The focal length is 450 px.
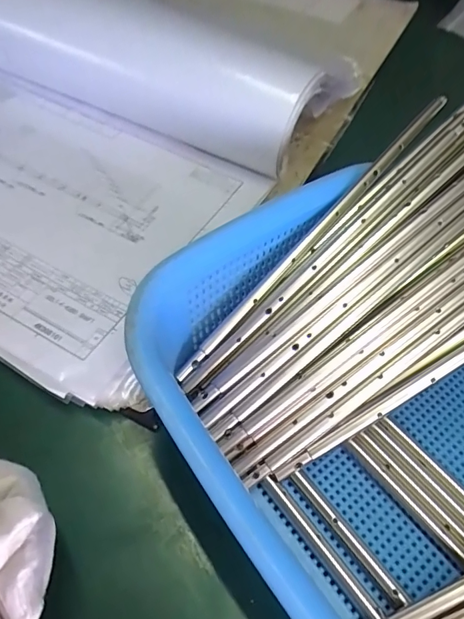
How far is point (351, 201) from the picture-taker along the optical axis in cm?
25.2

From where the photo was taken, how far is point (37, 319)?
25.8 centimetres

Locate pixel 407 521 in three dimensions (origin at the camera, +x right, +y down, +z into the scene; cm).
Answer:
(8.7, 10.5, 22.3)

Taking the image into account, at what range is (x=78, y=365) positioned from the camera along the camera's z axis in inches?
9.65

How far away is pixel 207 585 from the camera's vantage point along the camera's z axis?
205 mm

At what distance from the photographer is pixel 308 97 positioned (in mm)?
311

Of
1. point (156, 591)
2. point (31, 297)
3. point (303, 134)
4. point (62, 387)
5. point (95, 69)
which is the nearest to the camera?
point (156, 591)

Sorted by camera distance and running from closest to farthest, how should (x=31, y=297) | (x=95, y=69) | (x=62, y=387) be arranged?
1. (x=62, y=387)
2. (x=31, y=297)
3. (x=95, y=69)

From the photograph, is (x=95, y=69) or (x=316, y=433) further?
(x=95, y=69)

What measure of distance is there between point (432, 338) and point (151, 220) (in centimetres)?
19.4

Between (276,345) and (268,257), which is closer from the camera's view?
(276,345)

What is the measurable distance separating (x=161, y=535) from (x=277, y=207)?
6.82 inches

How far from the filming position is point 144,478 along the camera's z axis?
227 mm

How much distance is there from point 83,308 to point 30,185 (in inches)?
4.38

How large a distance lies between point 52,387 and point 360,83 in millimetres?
368

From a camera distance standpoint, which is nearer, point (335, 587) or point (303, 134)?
point (335, 587)

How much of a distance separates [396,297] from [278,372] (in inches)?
2.79

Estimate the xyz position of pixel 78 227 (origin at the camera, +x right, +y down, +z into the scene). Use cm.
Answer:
(-10.1, -5.4, 29.5)

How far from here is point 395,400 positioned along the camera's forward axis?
0.219 metres

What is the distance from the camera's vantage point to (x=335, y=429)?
21.9 centimetres

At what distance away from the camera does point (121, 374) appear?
0.243 m

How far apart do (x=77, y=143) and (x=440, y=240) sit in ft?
0.863

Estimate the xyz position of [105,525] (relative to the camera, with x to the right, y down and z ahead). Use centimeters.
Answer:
(-6.0, 10.2, 21.3)
